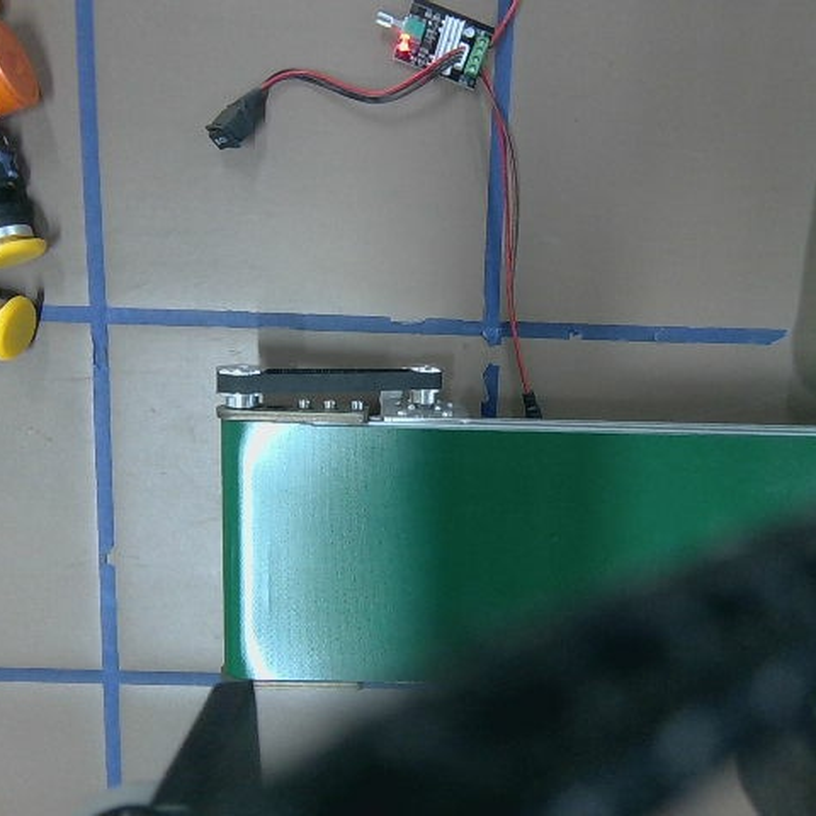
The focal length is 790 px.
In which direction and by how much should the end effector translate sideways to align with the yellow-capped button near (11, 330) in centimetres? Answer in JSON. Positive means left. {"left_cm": 25.6}
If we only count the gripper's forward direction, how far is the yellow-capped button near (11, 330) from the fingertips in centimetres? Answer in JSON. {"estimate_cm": 30.2}
